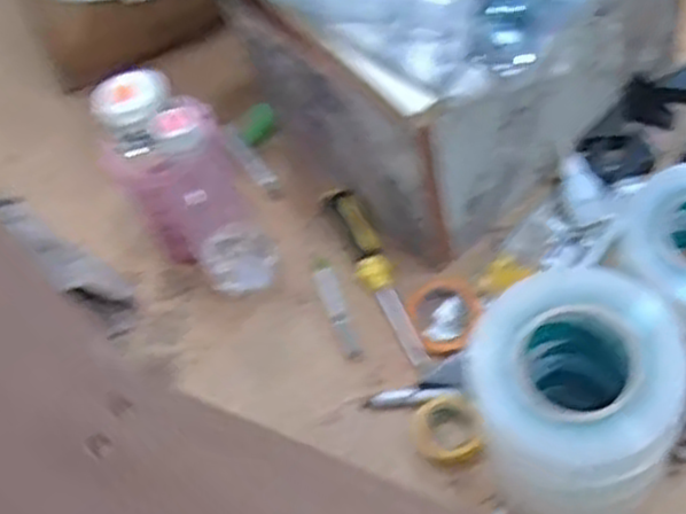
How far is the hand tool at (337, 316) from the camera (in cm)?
83.1
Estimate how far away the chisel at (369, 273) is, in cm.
83.1
